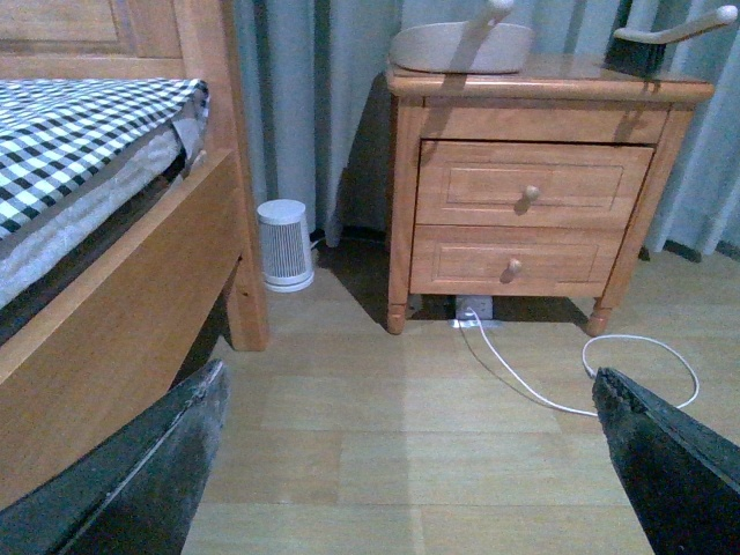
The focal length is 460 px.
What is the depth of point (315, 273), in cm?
115.8
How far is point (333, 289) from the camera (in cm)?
109.7
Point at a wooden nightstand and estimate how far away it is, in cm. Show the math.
Pixel: (530, 174)
Endpoints: (392, 194), (661, 195)
Size in the image = √((661 − 392)² + (195 − 194)²) = 269 px
Actual size ≈ 45.2 cm
Distance = focal length × actual size ÷ size in the image = 460 × 45.2 ÷ 269 = 77.3 cm
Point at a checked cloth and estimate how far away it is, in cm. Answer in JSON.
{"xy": [63, 127], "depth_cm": 40.7}
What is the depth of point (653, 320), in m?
0.985
